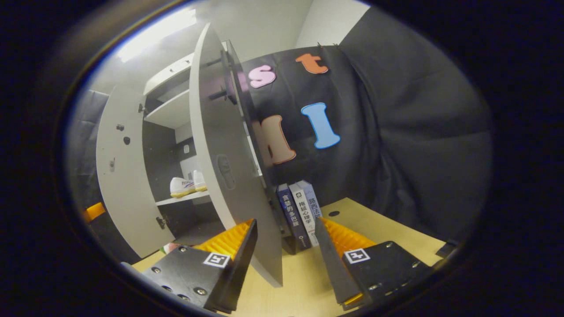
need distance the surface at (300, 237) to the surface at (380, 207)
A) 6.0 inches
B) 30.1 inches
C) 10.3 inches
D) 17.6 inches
B

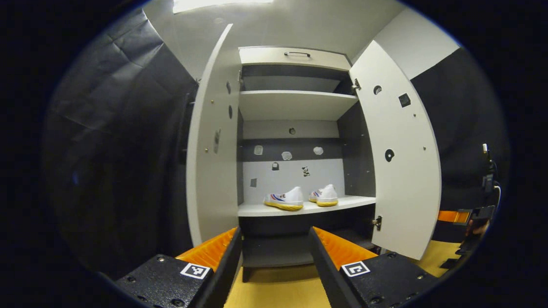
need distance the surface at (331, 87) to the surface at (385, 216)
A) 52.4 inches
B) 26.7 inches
B

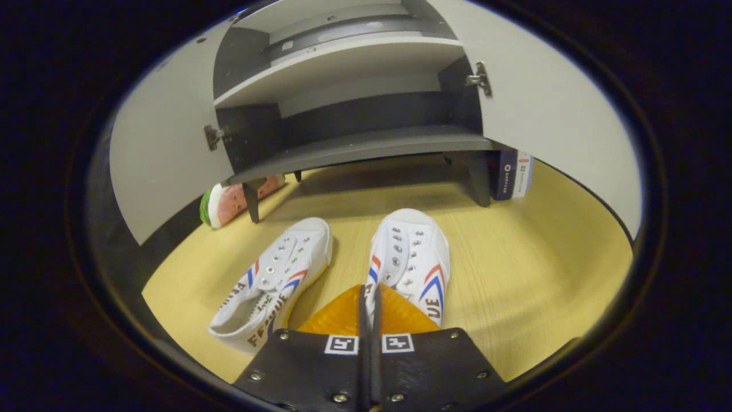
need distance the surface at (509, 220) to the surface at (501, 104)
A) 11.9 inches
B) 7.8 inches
B

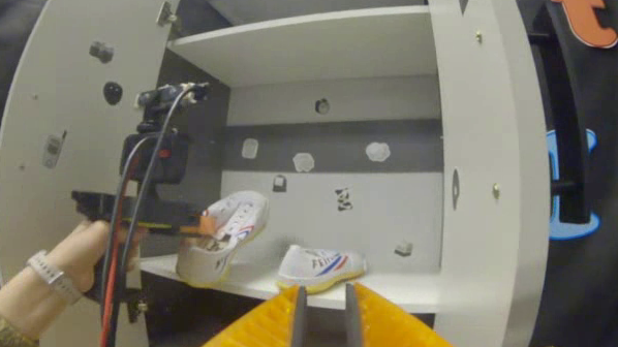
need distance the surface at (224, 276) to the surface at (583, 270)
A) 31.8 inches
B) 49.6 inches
A

